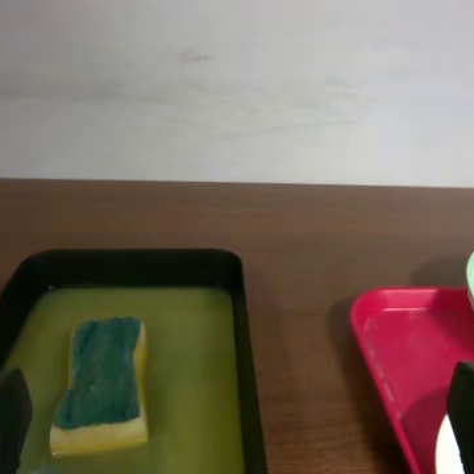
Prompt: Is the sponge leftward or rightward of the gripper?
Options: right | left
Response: left

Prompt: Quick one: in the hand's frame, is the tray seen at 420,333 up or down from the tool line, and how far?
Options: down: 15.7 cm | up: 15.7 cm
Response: down: 15.7 cm

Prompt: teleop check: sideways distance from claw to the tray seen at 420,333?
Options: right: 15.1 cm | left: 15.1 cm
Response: right: 15.1 cm

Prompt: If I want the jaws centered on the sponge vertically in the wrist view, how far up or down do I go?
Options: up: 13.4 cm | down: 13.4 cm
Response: down: 13.4 cm

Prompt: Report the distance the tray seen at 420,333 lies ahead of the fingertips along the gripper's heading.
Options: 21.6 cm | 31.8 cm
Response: 21.6 cm

